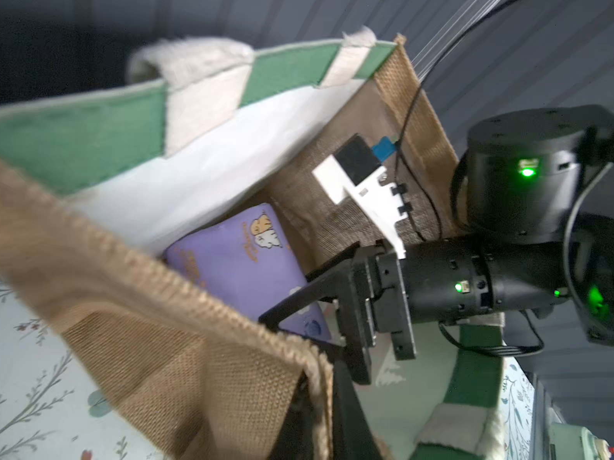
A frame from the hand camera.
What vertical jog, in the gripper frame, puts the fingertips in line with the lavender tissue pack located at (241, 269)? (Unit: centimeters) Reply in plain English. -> The gripper's vertical error to the lavender tissue pack located at (241, 269), expressed in its own frame, is 3.8 centimeters down.
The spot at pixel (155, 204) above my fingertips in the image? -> Yes.
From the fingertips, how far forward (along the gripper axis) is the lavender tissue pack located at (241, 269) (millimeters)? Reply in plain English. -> Along the tool axis, the lavender tissue pack located at (241, 269) sits beyond the tool tip by 117 millimeters.
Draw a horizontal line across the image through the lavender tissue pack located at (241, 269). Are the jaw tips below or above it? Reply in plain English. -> The jaw tips appear below the lavender tissue pack located at (241, 269) in the image.
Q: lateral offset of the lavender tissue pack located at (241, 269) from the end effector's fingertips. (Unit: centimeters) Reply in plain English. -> The lateral offset of the lavender tissue pack located at (241, 269) from the gripper fingertips is 6.7 centimeters to the left.
